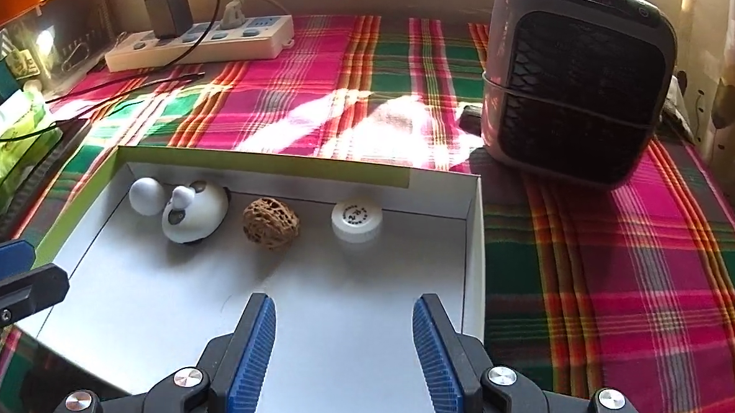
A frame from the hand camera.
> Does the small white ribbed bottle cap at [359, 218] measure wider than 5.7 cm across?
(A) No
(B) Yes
A
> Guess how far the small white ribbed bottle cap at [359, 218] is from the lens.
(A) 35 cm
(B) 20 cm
B
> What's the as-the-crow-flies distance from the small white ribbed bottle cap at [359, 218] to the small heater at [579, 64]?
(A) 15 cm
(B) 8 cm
A
